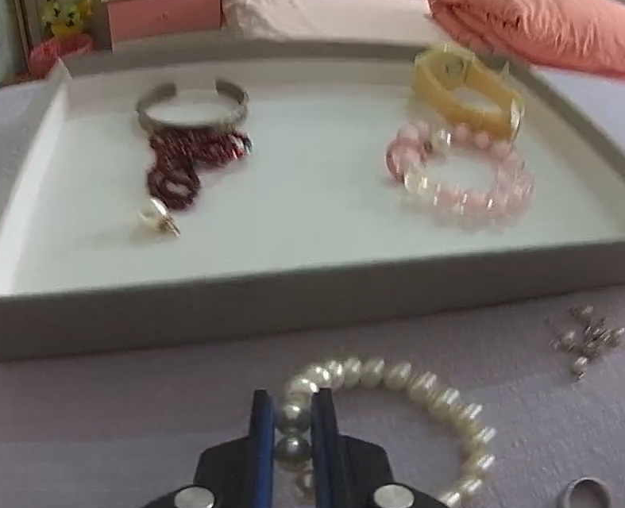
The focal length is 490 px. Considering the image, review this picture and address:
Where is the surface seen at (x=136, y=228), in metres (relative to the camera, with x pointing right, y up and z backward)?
(-0.077, 0.012, -0.205)

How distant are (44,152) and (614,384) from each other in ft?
0.98

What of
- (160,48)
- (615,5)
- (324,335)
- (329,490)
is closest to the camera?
(329,490)

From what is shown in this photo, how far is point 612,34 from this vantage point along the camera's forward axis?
3.605 feet

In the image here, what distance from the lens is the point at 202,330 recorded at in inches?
6.27

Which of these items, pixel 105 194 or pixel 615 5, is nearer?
pixel 105 194

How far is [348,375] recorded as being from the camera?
6.32 inches

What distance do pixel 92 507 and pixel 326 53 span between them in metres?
0.29

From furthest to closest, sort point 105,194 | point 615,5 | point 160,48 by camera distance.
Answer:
point 615,5 → point 160,48 → point 105,194

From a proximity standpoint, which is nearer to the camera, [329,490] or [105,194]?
[329,490]

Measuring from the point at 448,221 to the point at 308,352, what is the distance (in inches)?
4.00

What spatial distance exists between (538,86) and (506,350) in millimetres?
226

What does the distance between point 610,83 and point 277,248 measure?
464 millimetres

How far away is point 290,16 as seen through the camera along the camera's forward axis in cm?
134.7

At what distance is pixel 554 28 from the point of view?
106.5 centimetres

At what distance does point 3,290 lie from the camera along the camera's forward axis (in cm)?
16.5

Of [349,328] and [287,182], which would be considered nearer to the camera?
[349,328]

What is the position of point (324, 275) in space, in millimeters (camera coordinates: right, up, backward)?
(4, -6, -151)

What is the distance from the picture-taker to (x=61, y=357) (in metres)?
0.16

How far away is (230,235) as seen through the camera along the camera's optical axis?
20.7 cm

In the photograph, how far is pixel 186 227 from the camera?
208 mm

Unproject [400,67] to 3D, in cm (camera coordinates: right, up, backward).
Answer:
(6.3, 13.3, -32.5)

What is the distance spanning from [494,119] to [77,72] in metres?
0.26
